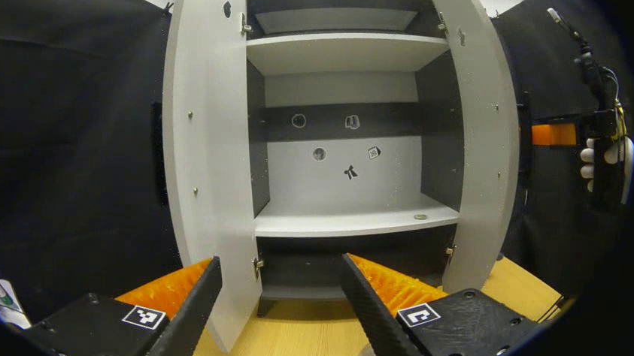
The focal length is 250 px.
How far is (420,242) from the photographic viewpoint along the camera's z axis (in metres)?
0.675

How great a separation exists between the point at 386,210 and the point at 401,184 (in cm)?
18.8

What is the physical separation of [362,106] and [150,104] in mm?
836

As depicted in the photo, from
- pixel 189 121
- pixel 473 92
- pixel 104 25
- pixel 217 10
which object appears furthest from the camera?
pixel 104 25

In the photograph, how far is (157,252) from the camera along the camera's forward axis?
0.826 meters

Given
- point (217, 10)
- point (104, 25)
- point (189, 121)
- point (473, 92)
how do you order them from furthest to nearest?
point (104, 25), point (473, 92), point (217, 10), point (189, 121)

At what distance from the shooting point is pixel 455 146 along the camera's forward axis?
489 millimetres

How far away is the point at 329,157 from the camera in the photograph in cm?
70.6

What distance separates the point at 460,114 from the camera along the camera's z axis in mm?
442

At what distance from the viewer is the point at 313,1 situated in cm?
42.5

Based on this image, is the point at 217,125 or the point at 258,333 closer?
the point at 217,125

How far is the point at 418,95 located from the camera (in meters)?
0.660

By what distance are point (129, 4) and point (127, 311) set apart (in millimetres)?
1210

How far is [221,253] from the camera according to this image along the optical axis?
298 mm

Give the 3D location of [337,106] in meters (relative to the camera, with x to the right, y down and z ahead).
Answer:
(0.064, -0.236, 0.675)

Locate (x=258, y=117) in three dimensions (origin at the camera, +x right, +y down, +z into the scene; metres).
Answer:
(-0.146, -0.173, 0.574)

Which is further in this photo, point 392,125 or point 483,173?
point 392,125

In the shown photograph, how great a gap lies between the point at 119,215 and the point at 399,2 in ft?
3.904

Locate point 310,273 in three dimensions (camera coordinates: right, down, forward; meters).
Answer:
(-0.010, 0.291, 0.601)

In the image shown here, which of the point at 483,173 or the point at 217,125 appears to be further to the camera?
the point at 483,173

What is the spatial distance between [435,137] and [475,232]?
0.318 metres

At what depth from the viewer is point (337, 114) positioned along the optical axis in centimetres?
68.0

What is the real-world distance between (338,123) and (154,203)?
808 millimetres
